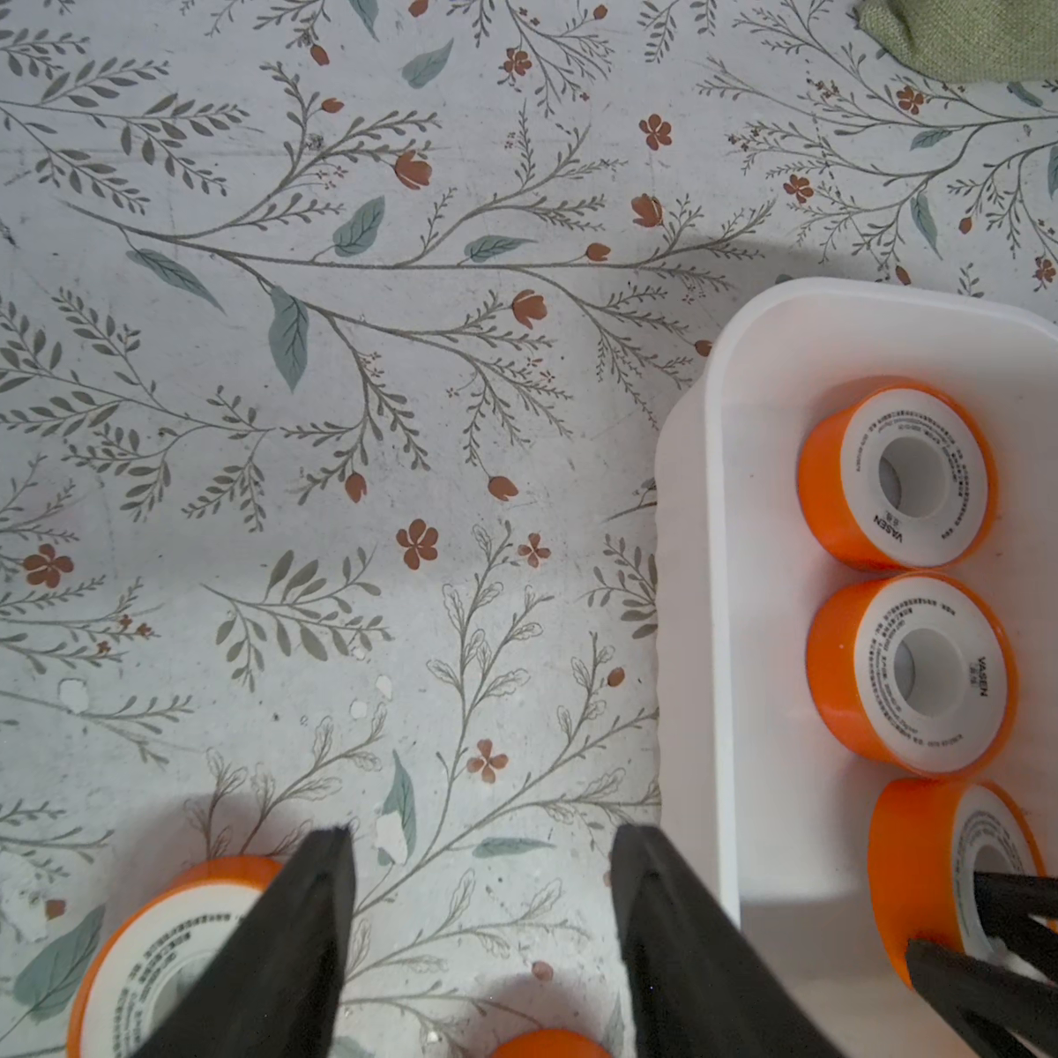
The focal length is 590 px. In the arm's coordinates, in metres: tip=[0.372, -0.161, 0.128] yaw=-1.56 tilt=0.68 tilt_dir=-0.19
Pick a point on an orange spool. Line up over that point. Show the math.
Orange spool: pixel (906, 655)
Going straight down, the gripper lands at: (446, 743)
Error right in the picture ≈ 0.176 m
Error up in the picture ≈ 0.028 m
Picture right, in the arm's axes = (cos(yaw), sin(yaw)) = (cos(-1.56), sin(-1.56)) = (0.011, -1.000)
Picture up, in the arm's axes = (-sin(yaw), cos(yaw)) = (1.000, 0.011)
Move = error right × picture right + error up × picture up = 0.176 × (0.011, -1.000) + 0.028 × (1.000, 0.011) = (0.030, -0.176) m
New position = tip + move = (0.372, -0.161) + (0.030, -0.176) = (0.402, -0.337) m
Distance to move = √(0.030² + (-0.176)²) = 0.179 m
Lined up to begin with (within 0.02 m)? 0.179 ≥ 0.02, so no
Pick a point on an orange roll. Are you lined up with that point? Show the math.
Orange roll: pixel (895, 460)
Going straight down, the gripper lands at: (446, 743)
Error right in the picture ≈ 0.179 m
Error up in the picture ≈ 0.101 m
Picture right, in the arm's axes = (cos(yaw), sin(yaw)) = (cos(-1.56), sin(-1.56)) = (0.011, -1.000)
Picture up, in the arm's axes = (-sin(yaw), cos(yaw)) = (1.000, 0.011)
Move = error right × picture right + error up × picture up = 0.179 × (0.011, -1.000) + 0.101 × (1.000, 0.011) = (0.103, -0.178) m
New position = tip + move = (0.372, -0.161) + (0.103, -0.178) = (0.475, -0.339) m
Distance to move = √(0.103² + (-0.178)²) = 0.206 m
Lined up (within 0.02 m)? 0.206 ≥ 0.02, so no
